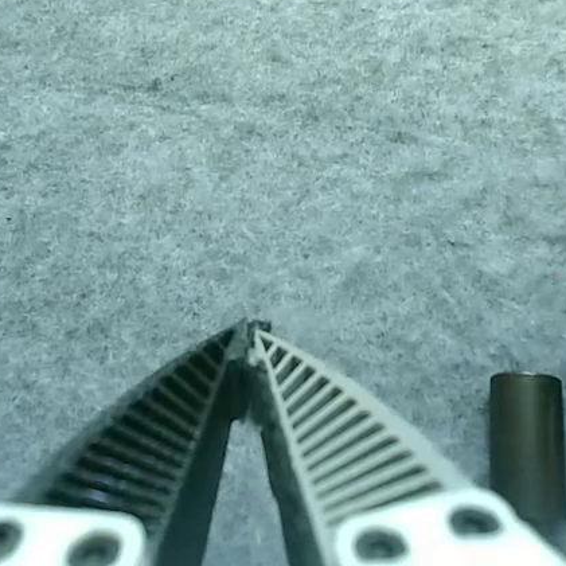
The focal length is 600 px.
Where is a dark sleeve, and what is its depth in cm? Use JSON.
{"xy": [527, 444], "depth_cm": 14.8}
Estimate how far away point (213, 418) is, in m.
0.103
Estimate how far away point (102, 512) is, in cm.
7.4
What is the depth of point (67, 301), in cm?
19.6
